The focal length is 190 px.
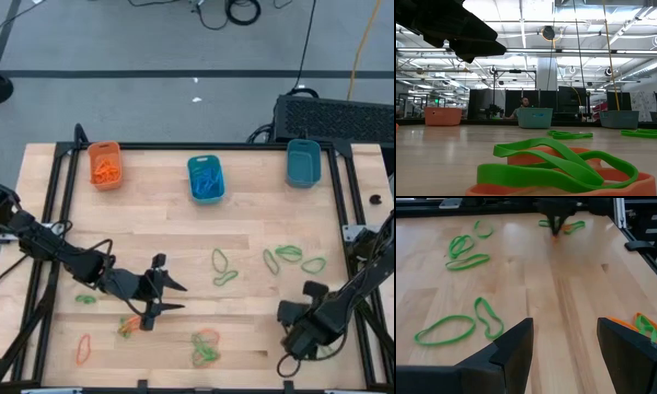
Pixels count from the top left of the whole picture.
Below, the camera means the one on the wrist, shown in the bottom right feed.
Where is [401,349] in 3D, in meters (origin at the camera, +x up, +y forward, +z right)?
(-0.064, 0.245, -0.149)

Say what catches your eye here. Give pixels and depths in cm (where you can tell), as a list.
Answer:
- green band (573, 227)
- tabletop (555, 254): 36.8 cm

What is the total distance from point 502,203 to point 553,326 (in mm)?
404

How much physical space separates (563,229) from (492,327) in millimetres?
298

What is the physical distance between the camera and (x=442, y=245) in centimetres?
41.6

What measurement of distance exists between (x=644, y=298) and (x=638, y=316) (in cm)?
4.7

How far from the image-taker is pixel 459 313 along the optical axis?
28.0 centimetres

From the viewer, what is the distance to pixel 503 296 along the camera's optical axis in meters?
0.297

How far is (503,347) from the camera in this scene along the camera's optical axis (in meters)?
0.071

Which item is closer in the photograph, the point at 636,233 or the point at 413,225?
the point at 413,225

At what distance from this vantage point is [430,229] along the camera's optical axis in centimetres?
47.1

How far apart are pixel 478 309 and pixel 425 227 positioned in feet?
1.050

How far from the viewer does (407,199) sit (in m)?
0.596

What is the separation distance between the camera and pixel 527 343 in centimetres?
8.6

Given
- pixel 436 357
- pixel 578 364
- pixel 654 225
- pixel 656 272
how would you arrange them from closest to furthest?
pixel 578 364 < pixel 436 357 < pixel 656 272 < pixel 654 225

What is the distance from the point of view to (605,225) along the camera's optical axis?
0.448m

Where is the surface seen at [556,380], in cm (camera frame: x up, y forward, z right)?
(-9.1, 20.0, 3.2)

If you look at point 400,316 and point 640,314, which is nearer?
point 640,314
